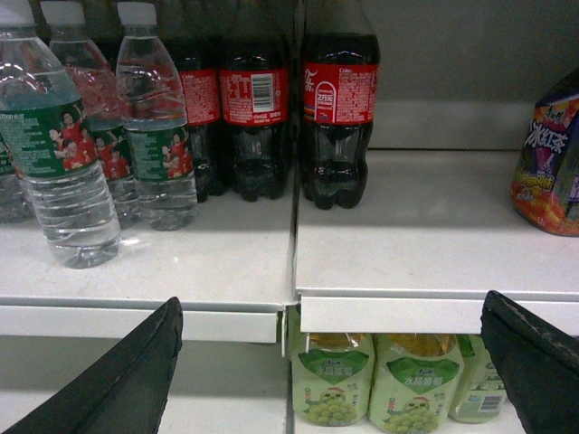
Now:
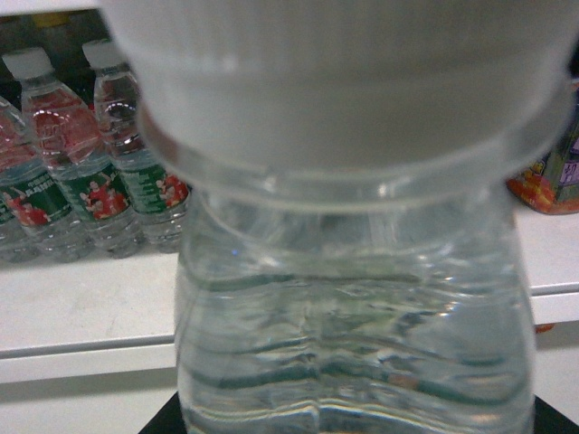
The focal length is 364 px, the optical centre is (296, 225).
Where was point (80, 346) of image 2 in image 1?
[48, 301]
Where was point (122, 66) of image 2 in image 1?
[152, 29]
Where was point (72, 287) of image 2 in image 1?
[56, 249]
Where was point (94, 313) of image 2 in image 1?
[71, 273]
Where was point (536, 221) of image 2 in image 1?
[545, 241]
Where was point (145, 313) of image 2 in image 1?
[124, 278]
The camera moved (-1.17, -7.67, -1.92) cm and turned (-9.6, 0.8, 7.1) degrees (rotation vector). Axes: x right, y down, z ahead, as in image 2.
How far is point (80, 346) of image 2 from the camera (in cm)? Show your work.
In image 1: (48, 301)
Lens distortion: small
Corrected for the turn = (48, 301) rotated by (9.6, -0.8, -7.1) degrees = (55, 269)
Parallax in y = 269 − 346 = -77 px
Pixels from centre = 269 − 225 = 44 px
Depth = (focal length × move down − pixels from centre × move ahead) / parallax = (364 × (-7.67) − 44 × (-1.92)) / (-77) = (-2791.88 − (-84.48)) / (-77) = -2707.4 / (-77) = 35.2 cm
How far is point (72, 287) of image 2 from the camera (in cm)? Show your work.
In image 1: (56, 249)
Lens distortion: small
Corrected for the turn = (56, 249) rotated by (9.6, -0.8, -7.1) degrees = (51, 218)
Parallax in y = 218 − 287 = -69 px
Pixels from centre = 218 − 225 = -7 px
Depth = (focal length × move down − pixels from centre × move ahead) / parallax = (364 × (-7.67) − (-7) × (-1.92)) / (-69) = (-2791.88 − 13.44) / (-69) = -2805.32 / (-69) = 40.7 cm
